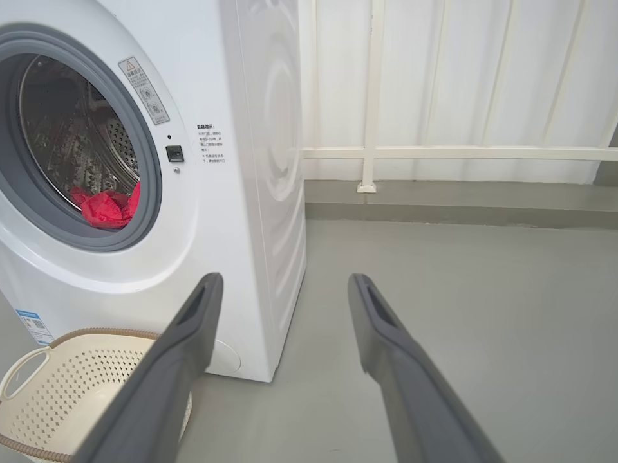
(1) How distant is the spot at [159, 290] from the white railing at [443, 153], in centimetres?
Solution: around 115.5 cm
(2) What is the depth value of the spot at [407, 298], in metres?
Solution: around 0.862 m
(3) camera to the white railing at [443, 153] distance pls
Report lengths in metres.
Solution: around 1.285 m
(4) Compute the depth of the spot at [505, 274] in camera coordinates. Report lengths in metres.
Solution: around 0.947 m
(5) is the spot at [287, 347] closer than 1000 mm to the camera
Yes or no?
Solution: yes
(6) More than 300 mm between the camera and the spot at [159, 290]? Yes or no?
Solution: yes
